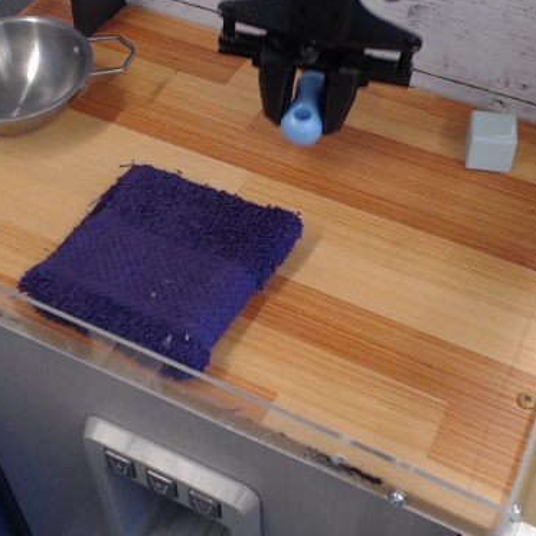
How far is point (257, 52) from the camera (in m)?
0.453
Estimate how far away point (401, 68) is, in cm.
44.5
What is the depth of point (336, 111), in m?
0.462
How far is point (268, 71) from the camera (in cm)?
44.9
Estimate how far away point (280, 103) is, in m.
0.465
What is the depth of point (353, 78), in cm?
44.1
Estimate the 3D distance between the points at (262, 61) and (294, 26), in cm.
2.7
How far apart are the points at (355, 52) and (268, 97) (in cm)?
5.3
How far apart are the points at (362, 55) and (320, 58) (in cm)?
2.2
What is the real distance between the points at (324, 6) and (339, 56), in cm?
4.1
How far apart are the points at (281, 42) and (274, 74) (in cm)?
1.7
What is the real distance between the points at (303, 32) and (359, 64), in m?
0.034
